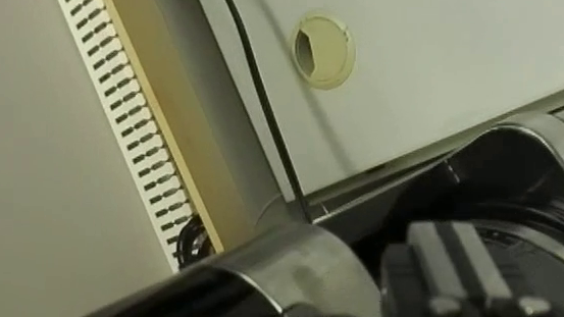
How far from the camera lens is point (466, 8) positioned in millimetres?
612

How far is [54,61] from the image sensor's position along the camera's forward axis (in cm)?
67.1

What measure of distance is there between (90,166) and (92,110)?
0.055m

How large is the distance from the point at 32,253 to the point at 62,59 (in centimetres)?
18.1

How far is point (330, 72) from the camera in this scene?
707 mm

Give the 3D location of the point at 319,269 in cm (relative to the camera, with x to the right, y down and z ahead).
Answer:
(1.2, 3.5, 23.1)

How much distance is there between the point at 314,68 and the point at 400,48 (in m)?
0.095

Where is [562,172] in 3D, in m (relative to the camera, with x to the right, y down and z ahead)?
(0.143, 0.007, 0.376)

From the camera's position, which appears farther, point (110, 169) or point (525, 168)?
point (110, 169)

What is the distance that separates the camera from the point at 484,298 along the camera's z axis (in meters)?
0.133

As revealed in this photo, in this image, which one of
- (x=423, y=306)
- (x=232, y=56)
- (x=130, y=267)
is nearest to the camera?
(x=423, y=306)

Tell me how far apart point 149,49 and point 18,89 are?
0.374 feet

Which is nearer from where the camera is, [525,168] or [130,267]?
[525,168]

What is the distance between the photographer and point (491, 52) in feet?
1.988

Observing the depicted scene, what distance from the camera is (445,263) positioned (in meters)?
0.146

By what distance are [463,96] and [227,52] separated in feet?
0.866

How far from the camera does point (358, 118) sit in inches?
27.57

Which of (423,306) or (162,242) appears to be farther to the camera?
(162,242)

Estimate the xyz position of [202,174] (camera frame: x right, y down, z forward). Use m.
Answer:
(-0.069, 0.015, 0.657)

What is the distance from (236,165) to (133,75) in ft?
0.461

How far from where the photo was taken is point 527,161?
15.25 inches

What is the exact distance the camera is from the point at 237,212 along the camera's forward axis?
0.677 meters

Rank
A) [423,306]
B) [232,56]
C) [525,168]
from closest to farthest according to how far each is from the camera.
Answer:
[423,306] → [525,168] → [232,56]
